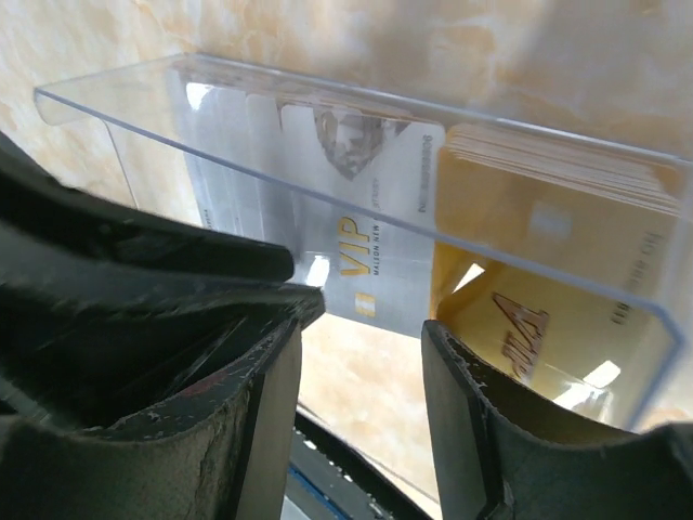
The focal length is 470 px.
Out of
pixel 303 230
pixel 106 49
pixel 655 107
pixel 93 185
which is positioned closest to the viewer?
pixel 655 107

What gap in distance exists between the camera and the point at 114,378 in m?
0.125

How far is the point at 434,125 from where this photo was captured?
0.430ft

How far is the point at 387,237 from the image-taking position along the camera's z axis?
0.158m

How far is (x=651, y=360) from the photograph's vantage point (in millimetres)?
110

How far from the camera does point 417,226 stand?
136 mm

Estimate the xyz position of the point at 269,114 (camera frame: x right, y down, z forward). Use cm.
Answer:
(-2.5, -4.8, 15.7)

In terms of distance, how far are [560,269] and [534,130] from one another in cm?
4.1

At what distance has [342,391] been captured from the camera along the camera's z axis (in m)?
0.269

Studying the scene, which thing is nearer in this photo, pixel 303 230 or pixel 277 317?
pixel 277 317

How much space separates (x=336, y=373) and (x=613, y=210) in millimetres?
192

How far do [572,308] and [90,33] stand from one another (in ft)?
0.841

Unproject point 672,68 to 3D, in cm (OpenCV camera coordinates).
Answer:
(7.3, -4.3, 9.9)

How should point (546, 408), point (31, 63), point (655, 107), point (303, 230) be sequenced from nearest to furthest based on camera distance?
1. point (546, 408)
2. point (655, 107)
3. point (303, 230)
4. point (31, 63)

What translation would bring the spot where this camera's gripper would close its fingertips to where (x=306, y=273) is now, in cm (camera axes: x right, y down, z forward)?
(-2.1, -1.6, 4.2)

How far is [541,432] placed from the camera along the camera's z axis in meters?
0.065

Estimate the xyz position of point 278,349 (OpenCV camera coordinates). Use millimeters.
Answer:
(-16, 21, 113)

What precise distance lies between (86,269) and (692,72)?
5.50 inches

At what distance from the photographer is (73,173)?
0.352 metres

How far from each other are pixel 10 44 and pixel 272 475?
334 millimetres

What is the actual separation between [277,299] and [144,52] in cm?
14.7

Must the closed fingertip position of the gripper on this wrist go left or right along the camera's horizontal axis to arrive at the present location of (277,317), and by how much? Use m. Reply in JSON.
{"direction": "left", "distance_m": 0.027}

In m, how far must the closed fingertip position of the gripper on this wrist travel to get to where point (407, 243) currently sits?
0.031

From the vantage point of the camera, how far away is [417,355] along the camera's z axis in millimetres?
208

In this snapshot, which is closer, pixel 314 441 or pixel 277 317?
pixel 277 317

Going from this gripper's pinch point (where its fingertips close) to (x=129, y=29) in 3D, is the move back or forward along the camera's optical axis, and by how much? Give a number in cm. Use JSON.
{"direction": "forward", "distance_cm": 6.9}

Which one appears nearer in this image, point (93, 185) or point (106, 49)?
point (106, 49)
